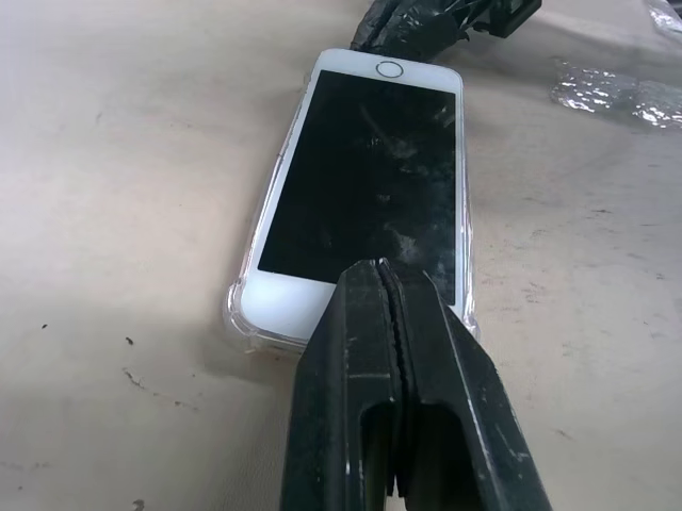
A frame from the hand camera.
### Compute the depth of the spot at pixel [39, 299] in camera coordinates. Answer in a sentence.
Seen from the camera, the spot at pixel [39, 299] lies at a depth of 9.7 centimetres.

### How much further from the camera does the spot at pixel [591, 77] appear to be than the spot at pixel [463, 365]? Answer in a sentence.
Subtracting the depth of the spot at pixel [463, 365] from that of the spot at pixel [591, 77] gives 13.7 centimetres.

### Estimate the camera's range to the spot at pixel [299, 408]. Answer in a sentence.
In camera coordinates, the spot at pixel [299, 408] has a depth of 6.0 centimetres.

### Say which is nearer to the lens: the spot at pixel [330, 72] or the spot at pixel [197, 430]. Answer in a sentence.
In the comparison between the spot at pixel [330, 72] and the spot at pixel [197, 430], the closer to the camera is the spot at pixel [197, 430].

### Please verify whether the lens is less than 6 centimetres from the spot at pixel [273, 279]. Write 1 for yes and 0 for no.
0

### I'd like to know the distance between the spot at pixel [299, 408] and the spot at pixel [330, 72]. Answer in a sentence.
From the spot at pixel [299, 408] to the spot at pixel [330, 72] it is 13.2 centimetres.

